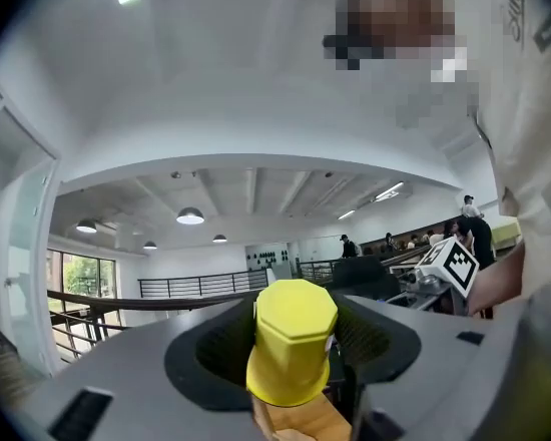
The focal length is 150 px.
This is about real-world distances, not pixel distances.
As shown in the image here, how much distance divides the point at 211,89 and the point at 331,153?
1760mm

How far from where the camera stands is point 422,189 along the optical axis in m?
3.856

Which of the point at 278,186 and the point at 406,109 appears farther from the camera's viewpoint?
the point at 278,186

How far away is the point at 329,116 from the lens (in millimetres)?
1750

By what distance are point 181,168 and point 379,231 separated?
6.974 meters

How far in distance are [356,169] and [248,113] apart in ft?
4.822

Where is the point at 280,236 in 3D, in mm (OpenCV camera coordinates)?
(213, 755, 7265)

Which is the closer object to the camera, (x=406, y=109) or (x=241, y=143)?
(x=241, y=143)

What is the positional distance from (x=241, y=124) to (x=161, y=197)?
4504 mm

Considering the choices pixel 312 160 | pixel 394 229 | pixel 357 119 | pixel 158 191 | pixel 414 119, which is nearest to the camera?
pixel 312 160

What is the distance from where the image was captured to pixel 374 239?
19.294ft

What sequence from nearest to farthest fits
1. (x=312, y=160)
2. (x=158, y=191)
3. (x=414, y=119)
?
(x=312, y=160)
(x=414, y=119)
(x=158, y=191)

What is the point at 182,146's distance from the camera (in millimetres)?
1263

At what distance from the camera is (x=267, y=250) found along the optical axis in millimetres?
7759

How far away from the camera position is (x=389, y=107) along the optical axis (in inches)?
80.59

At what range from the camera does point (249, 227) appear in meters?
7.181

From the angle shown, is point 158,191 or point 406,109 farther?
point 158,191

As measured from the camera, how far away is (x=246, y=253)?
752.0 centimetres

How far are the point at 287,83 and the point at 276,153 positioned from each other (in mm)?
1479

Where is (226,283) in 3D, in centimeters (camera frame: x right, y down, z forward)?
(-228.2, 288.5, 662.5)

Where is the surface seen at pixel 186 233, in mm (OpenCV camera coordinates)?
(-4179, 580, 6676)

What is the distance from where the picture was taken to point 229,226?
7.046 meters

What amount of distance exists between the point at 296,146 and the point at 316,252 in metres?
6.061
